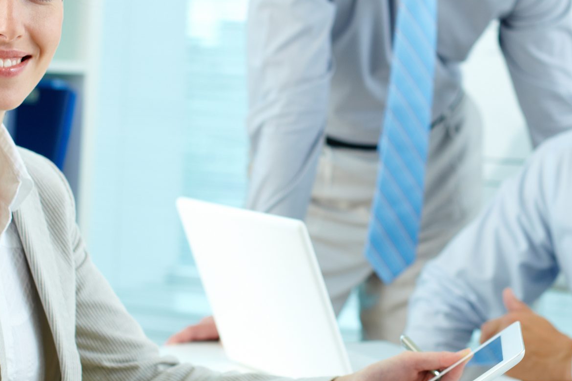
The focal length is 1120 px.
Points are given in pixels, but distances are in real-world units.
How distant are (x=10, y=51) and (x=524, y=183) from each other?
1.18m

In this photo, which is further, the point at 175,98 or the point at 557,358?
the point at 175,98

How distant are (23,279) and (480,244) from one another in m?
1.03

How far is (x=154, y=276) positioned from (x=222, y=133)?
59 cm

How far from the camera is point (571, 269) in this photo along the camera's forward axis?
6.75 feet

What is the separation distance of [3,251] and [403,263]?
1180mm

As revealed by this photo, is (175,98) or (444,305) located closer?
(444,305)

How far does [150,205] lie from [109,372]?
2714mm

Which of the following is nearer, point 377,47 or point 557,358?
point 557,358

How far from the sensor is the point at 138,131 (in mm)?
4125

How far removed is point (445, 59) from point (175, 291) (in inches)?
77.8

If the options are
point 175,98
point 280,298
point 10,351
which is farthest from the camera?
point 175,98

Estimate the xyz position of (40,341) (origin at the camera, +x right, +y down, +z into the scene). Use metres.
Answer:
(-0.27, 0.17, 1.33)

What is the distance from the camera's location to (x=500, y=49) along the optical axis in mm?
2840

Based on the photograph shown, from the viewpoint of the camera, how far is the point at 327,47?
2.23m

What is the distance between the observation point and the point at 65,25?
292cm

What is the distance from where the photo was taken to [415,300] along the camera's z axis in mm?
2082

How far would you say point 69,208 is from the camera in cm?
142

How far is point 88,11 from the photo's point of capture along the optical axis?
9.45 ft

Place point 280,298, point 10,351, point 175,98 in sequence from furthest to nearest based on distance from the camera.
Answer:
point 175,98 > point 280,298 > point 10,351

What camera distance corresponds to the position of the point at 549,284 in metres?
2.17

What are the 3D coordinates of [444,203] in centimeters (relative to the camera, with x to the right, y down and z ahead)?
(36, 3, 253)

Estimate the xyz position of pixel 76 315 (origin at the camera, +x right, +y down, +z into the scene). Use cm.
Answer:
(-26, 15, 144)
